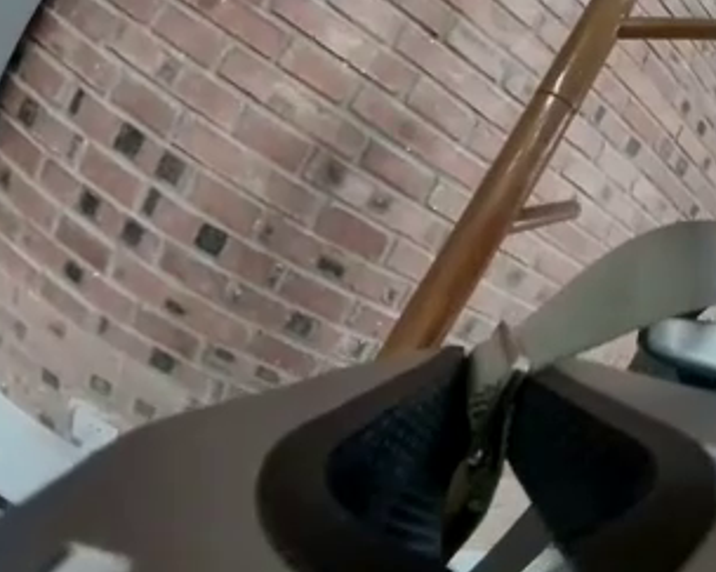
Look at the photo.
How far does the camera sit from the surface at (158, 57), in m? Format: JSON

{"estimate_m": 0.448}

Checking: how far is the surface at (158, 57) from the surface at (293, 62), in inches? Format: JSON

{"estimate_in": 7.9}

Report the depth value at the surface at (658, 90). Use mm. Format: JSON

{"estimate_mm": 465}

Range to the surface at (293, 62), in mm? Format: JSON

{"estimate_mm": 456}

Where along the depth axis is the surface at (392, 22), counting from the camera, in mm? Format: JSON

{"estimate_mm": 432}

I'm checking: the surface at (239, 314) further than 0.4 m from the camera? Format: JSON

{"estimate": true}

